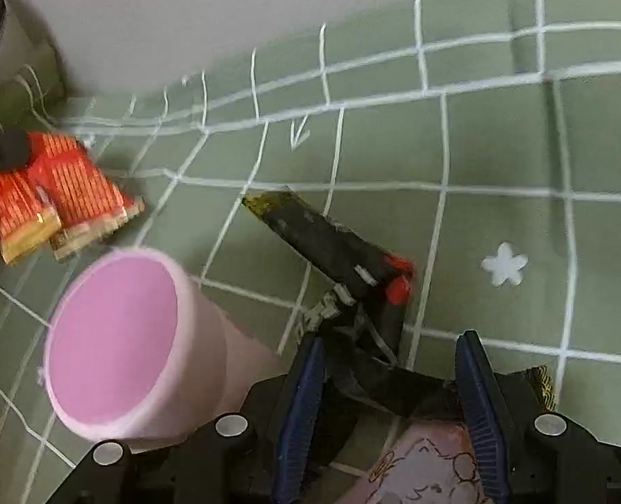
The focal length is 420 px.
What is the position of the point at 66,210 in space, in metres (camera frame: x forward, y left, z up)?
(0.180, 0.119, 0.018)

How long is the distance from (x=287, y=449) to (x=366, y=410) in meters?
0.051

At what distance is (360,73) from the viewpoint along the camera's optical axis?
6.05 inches

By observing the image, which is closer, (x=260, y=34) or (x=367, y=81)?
(x=367, y=81)

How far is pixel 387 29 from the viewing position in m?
0.143

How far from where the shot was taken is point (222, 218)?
0.620ft

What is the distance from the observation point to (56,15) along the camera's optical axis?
0.235m

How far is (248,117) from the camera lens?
201 millimetres

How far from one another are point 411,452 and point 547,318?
0.058 m

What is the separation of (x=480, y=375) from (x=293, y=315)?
0.254 feet

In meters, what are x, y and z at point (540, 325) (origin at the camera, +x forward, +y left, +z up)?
(0.113, -0.068, -0.023)

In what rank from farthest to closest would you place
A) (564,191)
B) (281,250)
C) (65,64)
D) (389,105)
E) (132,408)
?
1. (65,64)
2. (281,250)
3. (389,105)
4. (564,191)
5. (132,408)

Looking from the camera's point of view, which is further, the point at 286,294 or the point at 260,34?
the point at 260,34

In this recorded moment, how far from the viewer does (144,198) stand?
0.217 m

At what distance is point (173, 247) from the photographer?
0.191m

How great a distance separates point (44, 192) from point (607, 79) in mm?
221

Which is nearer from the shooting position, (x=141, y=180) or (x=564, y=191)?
(x=564, y=191)

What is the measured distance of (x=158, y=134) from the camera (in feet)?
0.815

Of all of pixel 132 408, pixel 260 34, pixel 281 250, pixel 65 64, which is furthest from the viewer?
pixel 65 64

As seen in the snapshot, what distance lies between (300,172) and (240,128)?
0.169 ft

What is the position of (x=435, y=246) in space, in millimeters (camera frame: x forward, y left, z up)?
(135, -41, 2)

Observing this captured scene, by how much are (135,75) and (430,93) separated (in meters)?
0.218

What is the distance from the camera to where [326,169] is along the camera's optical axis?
167 mm
